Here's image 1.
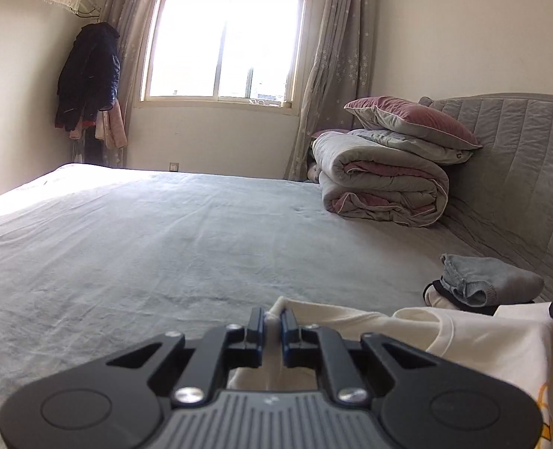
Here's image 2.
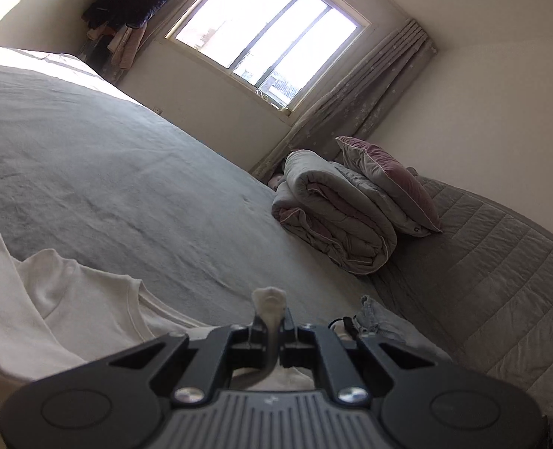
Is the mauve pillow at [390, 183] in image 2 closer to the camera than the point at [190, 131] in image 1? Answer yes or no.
Yes.
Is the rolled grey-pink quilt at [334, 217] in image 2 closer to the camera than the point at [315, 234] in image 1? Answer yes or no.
No.
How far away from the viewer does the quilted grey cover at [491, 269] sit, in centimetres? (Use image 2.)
Approx. 76.9 centimeters.
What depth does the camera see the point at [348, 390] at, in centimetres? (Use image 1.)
Approx. 5.9 centimeters.
